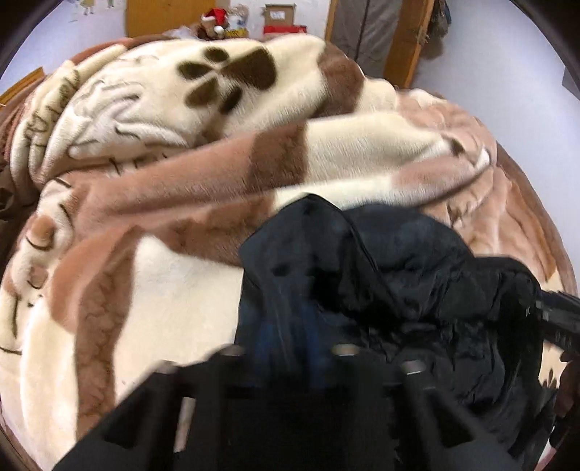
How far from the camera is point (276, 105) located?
0.222 m

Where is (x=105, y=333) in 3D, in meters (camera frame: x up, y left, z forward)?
(-0.076, 0.164, 0.140)

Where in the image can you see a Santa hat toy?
(217, 21)

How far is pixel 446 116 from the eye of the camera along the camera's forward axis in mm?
252

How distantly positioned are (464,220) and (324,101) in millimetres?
261

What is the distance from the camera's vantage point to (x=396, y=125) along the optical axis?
21.3 cm

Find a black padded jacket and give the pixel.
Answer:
[381,275]

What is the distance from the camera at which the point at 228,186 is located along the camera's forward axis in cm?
20.7

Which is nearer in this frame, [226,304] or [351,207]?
[226,304]

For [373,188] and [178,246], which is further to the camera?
[373,188]

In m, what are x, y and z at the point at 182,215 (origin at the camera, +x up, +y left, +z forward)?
(0.032, 0.098, 0.192)

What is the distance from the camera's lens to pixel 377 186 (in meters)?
0.219

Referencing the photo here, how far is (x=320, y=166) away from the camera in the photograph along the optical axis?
217mm

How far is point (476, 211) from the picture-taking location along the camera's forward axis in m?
0.260

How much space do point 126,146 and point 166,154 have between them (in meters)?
0.064

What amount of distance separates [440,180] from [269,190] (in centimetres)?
21.0

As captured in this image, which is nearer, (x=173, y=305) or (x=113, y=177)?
(x=173, y=305)

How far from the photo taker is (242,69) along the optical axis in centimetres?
19.7

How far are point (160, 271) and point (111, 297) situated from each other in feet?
0.194
